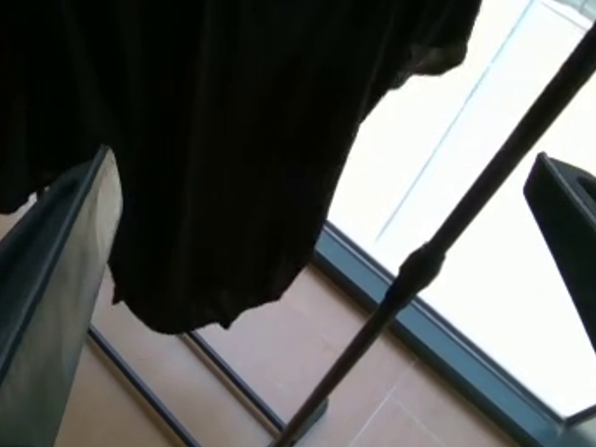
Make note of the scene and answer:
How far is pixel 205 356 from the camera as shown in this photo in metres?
1.310

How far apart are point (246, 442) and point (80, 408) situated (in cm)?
35.9

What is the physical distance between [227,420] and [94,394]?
0.292 meters

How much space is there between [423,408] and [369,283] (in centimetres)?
33.7

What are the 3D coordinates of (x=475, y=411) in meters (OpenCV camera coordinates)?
(0.445, 0.468, 1.424)

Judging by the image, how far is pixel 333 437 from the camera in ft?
4.210

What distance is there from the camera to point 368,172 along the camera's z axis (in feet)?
5.170

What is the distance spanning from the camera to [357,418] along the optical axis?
4.352 ft

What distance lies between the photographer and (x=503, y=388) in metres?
1.431

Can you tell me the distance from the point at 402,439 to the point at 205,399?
470mm

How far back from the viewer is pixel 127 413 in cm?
118.8

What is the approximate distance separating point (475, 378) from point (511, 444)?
176mm

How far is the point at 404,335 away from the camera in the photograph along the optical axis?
4.823ft

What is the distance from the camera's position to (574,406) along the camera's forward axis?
1.392 meters

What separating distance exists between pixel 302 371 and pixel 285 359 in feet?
0.165

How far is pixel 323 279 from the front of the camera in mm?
1537

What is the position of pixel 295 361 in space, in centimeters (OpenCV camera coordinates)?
(-0.4, 33.3, 137.6)

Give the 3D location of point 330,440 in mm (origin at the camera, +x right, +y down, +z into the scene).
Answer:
(74, 487, 1278)
